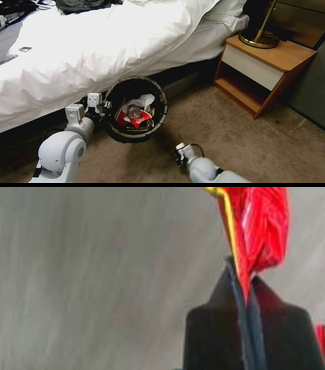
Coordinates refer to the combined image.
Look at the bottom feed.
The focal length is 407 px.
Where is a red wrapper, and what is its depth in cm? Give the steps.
Pixel: (249, 214)
Opposite edges: (224, 220), (288, 193)
Apparent span = √((288 − 224)² + (220 − 193)²) = 69 px
Physical span ≈ 2.1 cm
Distance from the camera = focal length × physical span / apparent span = 407 × 2.1 / 69 = 12.4 cm
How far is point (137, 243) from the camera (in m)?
0.240
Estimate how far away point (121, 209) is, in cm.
24.4
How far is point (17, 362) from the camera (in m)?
0.223
